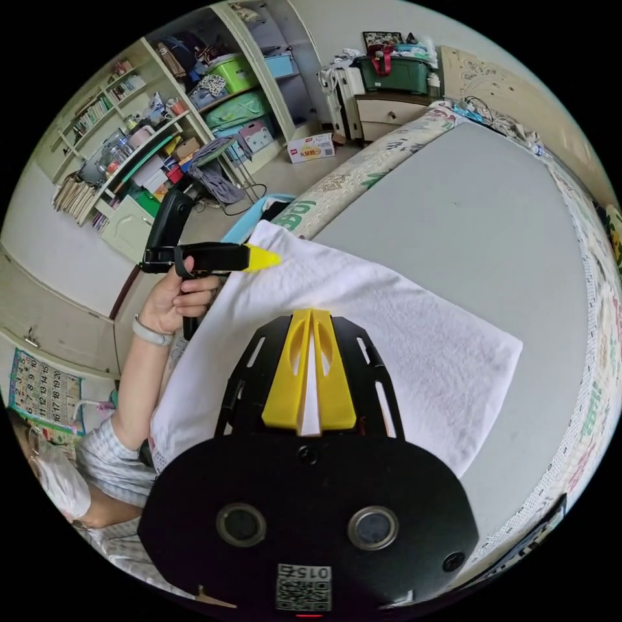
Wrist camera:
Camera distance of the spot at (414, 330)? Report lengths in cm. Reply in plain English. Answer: The camera sees the spot at (414, 330) at a depth of 17.9 cm.
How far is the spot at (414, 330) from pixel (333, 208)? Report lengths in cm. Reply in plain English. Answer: From the spot at (414, 330) to pixel (333, 208) it is 27.9 cm.
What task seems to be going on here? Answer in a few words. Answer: Folding or spreading a white cloth
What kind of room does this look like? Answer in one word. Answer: Bedroom
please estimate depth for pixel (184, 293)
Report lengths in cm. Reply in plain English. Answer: In this image, the depth of pixel (184, 293) is roughly 21.2 cm.
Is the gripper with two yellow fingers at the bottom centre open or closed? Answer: It is closed or very nearly closed.
